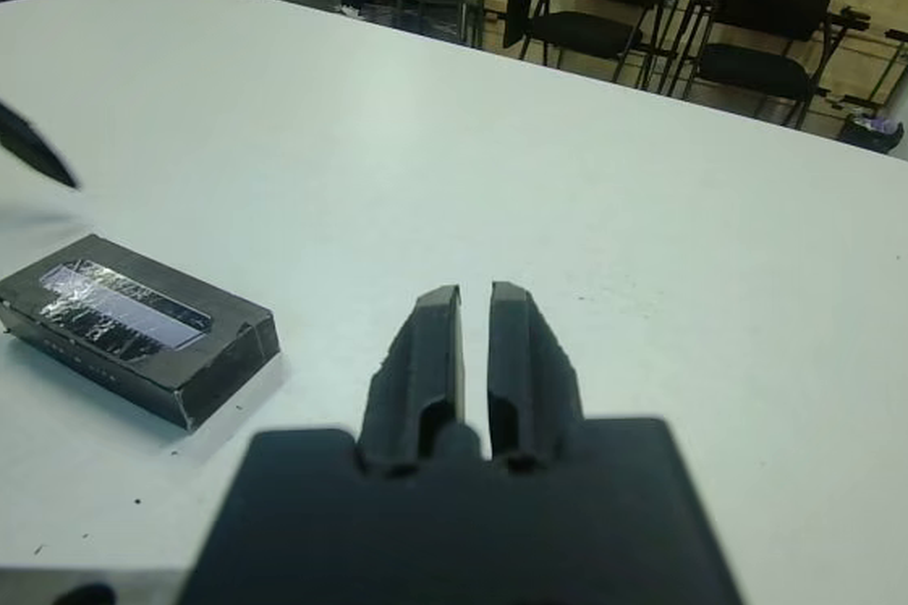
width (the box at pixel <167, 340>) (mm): 61
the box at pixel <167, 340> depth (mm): 201
